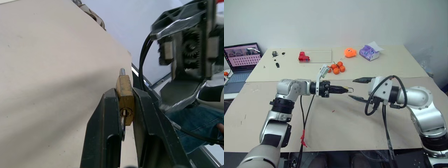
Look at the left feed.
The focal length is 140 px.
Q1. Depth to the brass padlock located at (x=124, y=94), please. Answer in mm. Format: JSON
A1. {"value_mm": 87}

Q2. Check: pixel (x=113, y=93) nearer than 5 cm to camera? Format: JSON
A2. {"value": false}

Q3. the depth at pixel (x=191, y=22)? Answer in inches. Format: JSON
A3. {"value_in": 4.8}

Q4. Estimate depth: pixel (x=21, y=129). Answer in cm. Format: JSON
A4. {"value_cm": 18.1}

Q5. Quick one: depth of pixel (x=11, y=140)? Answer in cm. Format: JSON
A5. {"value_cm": 16.7}

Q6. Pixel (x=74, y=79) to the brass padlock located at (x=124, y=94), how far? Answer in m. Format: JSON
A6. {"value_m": 0.243}

